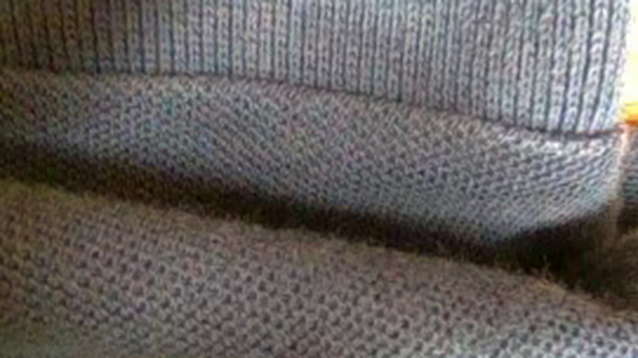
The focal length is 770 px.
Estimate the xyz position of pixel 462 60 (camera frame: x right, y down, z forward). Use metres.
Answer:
(0.017, -0.013, 0.089)

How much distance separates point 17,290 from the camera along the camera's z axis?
76 mm

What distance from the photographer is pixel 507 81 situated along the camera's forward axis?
9.0 centimetres

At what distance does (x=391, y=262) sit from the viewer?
0.285 ft

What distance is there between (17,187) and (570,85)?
63 millimetres

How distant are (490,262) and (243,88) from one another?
0.124ft

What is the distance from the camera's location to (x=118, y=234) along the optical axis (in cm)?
8.1

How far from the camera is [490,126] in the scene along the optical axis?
92 mm

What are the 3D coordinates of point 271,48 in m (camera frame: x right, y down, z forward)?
(-0.005, -0.014, 0.087)

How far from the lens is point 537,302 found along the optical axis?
0.087m

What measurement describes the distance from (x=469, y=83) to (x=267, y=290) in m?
0.034

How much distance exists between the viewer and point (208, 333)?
7.9cm

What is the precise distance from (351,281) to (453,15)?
32 millimetres

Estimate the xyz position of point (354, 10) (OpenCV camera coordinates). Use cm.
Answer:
(0.4, -1.8, 8.6)

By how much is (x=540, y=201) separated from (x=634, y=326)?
1.8 centimetres

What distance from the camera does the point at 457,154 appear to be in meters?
0.092

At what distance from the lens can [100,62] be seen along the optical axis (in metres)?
0.085

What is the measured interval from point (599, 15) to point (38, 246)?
66 mm
